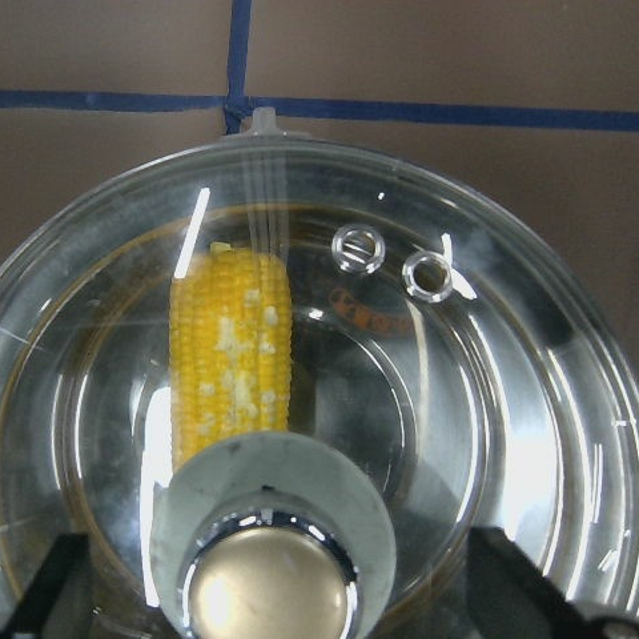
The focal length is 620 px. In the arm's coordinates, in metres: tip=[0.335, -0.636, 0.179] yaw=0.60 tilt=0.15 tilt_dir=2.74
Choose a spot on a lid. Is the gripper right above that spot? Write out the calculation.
Lid: pixel (328, 293)
Going straight down, the gripper lands at: (274, 542)
Offset right in the picture: about 0.024 m
Offset up in the picture: about 0.071 m
Picture right, in the arm's axes = (cos(yaw), sin(yaw)) = (cos(0.60), sin(0.60)) = (0.825, 0.565)
Picture up, in the arm's axes = (-sin(yaw), cos(yaw)) = (-0.565, 0.825)
Move = offset right * picture right + offset up * picture up = 0.024 * (0.825, 0.565) + 0.071 * (-0.565, 0.825) = (-0.020, 0.072) m
Target = tip + move = (0.335, -0.636) + (-0.020, 0.072) = (0.315, -0.564) m
Distance to move = sqrt((-0.020)^2 + 0.072^2) = 0.075 m
Lined up (within 0.02 m)? 0.075 >= 0.02, so no
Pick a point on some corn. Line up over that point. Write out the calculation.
Corn: pixel (230, 305)
Going straight down, the gripper lands at: (274, 542)
Offset right in the picture: about -0.017 m
Offset up in the picture: about 0.065 m
Picture right, in the arm's axes = (cos(yaw), sin(yaw)) = (cos(0.60), sin(0.60)) = (0.825, 0.565)
Picture up, in the arm's axes = (-sin(yaw), cos(yaw)) = (-0.565, 0.825)
Move = offset right * picture right + offset up * picture up = -0.017 * (0.825, 0.565) + 0.065 * (-0.565, 0.825) = (-0.051, 0.044) m
Target = tip + move = (0.335, -0.636) + (-0.051, 0.044) = (0.284, -0.592) m
Distance to move = sqrt((-0.051)^2 + 0.044^2) = 0.067 m
Lined up to begin with (within 0.02 m)? 0.067 >= 0.02, so no
